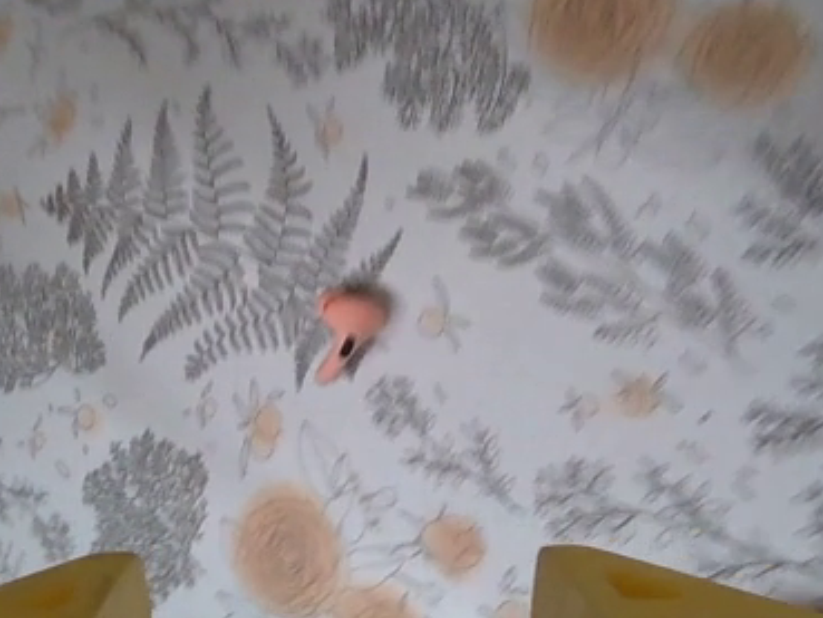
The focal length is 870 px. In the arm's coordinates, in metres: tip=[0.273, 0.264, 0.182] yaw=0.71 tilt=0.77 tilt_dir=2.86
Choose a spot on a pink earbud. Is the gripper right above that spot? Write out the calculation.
Pink earbud: pixel (346, 320)
Where the gripper would land: (619, 478)
Gap right in the image ≈ -0.075 m
Gap up in the image ≈ 0.048 m
Image right, in the arm's axes = (cos(yaw), sin(yaw)) = (cos(0.71), sin(0.71)) = (0.758, 0.652)
Image up, in the arm's axes = (-sin(yaw), cos(yaw)) = (-0.652, 0.758)
Move = gap right × image right + gap up × image up = -0.075 × (0.758, 0.652) + 0.048 × (-0.652, 0.758) = (-0.088, -0.013) m
Goal = tip + move = (0.273, 0.264) + (-0.088, -0.013) = (0.185, 0.251) m
Distance to move = √((-0.088)² + (-0.013)²) = 0.089 m
Lined up (within 0.02 m)? 0.089 ≥ 0.02, so no
